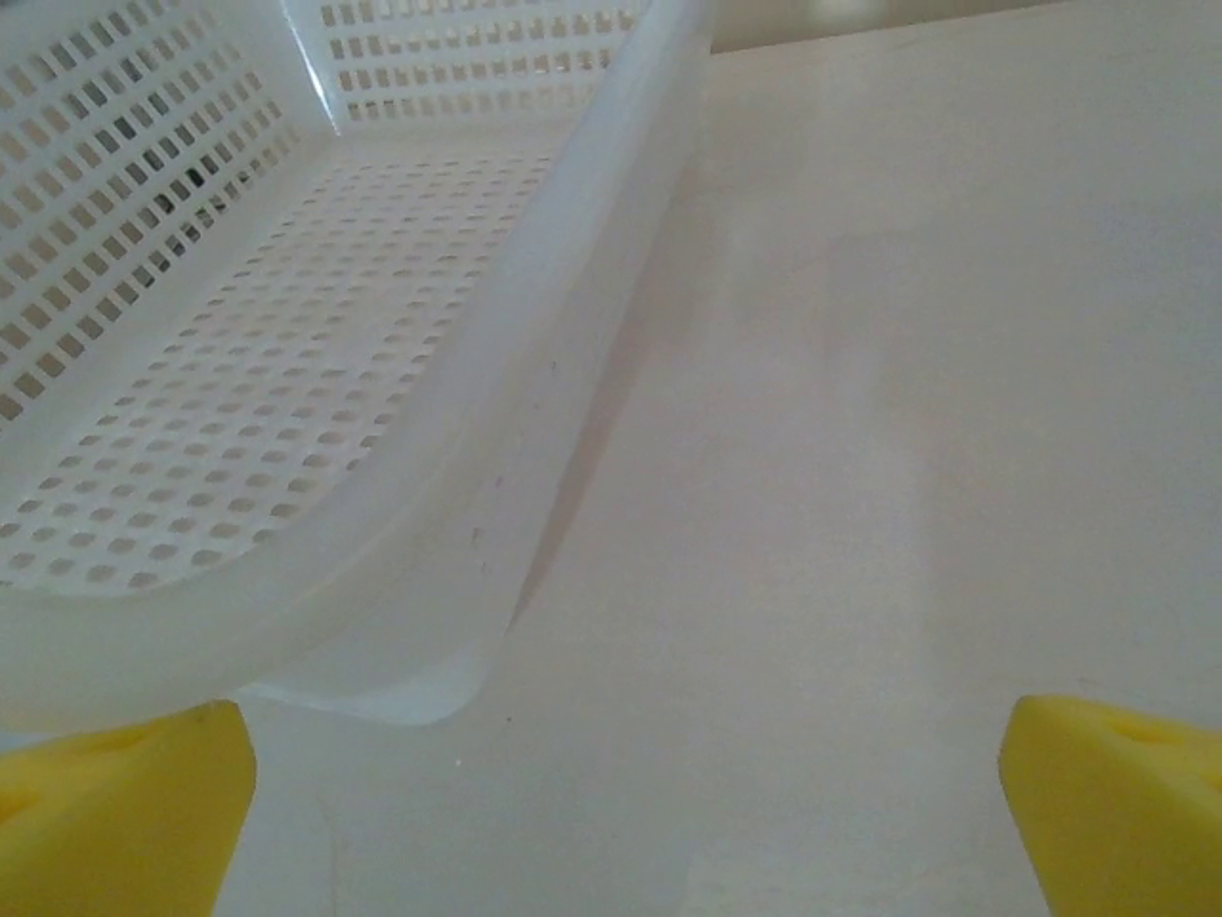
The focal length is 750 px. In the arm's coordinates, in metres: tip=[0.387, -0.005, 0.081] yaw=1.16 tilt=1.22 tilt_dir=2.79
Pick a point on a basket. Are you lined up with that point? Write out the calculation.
Basket: pixel (325, 243)
Spot straight below the gripper: (679, 885)
Offset right in the picture ≈ -0.134 m
Offset up in the picture ≈ 0.244 m
Picture right, in the arm's axes = (cos(yaw), sin(yaw)) = (cos(1.16), sin(1.16)) = (0.399, 0.917)
Picture up, in the arm's axes = (-sin(yaw), cos(yaw)) = (-0.917, 0.399)
Move = offset right × picture right + offset up × picture up = -0.134 × (0.399, 0.917) + 0.244 × (-0.917, 0.399) = (-0.277, -0.026) m
Goal = tip + move = (0.387, -0.005) + (-0.277, -0.026) = (0.110, -0.031) m
Length of the move = √((-0.277)² + (-0.026)²) = 0.278 m
Lined up (within 0.02 m)? 0.278 ≥ 0.02, so no
